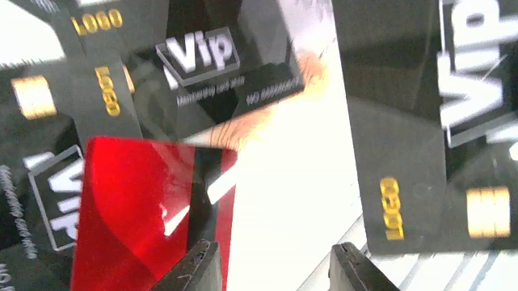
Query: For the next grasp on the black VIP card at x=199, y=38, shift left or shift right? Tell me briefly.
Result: From what I can see, left.
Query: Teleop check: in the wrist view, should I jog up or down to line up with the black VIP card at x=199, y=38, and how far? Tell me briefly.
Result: 4.8 cm up in the wrist view.
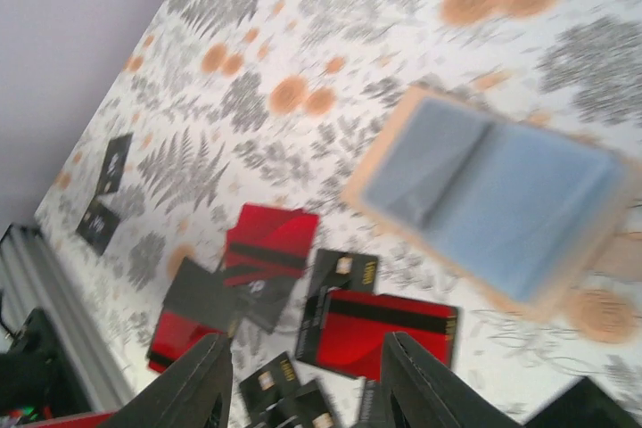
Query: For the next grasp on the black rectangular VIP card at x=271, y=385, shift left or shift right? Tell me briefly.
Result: From what I can see, left.
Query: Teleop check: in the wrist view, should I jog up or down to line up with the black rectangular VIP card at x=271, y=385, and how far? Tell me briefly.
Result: 16.4 cm down in the wrist view.
